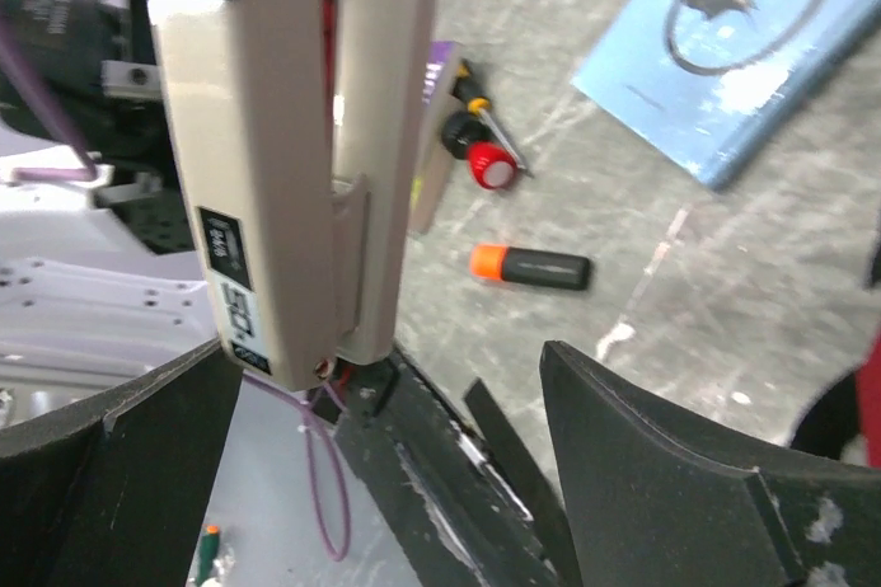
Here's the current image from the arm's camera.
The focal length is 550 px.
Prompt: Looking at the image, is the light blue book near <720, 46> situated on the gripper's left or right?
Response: right

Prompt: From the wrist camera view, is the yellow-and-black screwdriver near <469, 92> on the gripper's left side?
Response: No.

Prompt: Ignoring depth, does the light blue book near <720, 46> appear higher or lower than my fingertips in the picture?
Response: Higher.

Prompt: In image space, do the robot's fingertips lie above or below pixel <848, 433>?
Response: Above.

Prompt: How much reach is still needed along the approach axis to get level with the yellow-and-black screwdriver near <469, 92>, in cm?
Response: 38.2

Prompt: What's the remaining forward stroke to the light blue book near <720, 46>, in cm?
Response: 23.7

